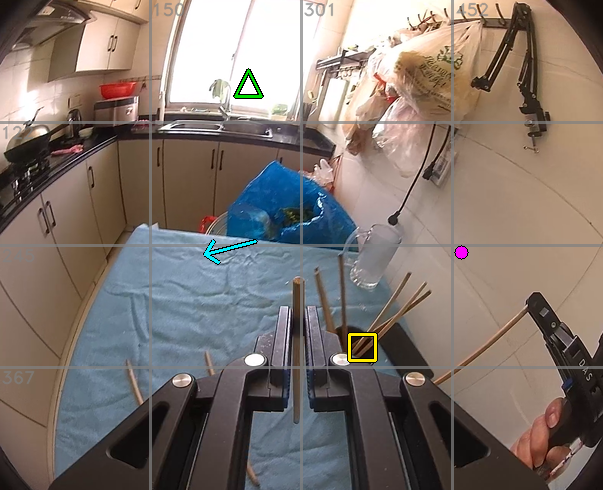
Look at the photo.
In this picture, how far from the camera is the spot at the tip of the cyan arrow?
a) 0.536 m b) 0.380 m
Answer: a
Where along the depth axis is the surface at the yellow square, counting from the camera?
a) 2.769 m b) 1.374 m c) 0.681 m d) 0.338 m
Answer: d
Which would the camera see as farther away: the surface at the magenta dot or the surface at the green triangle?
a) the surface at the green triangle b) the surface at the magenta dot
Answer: a
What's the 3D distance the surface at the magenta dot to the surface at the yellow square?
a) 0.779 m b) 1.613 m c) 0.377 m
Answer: c
